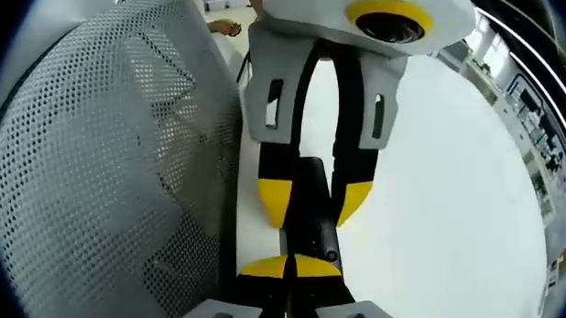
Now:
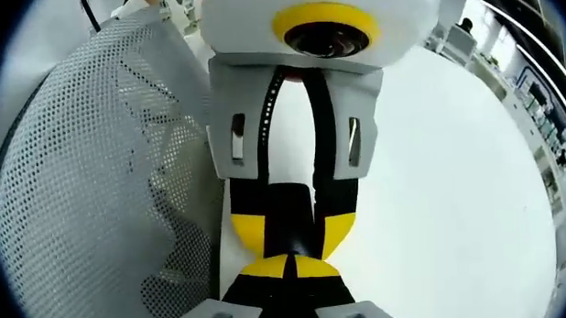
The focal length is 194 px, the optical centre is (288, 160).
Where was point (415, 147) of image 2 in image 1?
[413, 136]
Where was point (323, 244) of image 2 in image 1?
[342, 215]
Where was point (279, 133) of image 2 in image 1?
hidden
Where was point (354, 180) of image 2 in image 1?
[375, 150]
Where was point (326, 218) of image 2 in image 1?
[348, 185]
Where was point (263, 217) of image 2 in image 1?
[290, 182]
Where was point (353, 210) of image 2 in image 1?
[370, 179]
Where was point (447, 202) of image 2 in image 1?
[444, 187]
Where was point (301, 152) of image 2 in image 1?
[312, 133]
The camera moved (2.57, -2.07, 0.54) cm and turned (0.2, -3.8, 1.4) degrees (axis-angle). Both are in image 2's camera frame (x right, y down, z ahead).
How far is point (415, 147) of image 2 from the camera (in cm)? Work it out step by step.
Match in image 1: (413, 136)
Lens distortion: too large to triangulate
Estimated depth: about 22.1 cm
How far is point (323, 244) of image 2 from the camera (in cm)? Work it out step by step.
Match in image 1: (342, 215)
Lens distortion: too large to triangulate
Estimated depth: about 13.3 cm
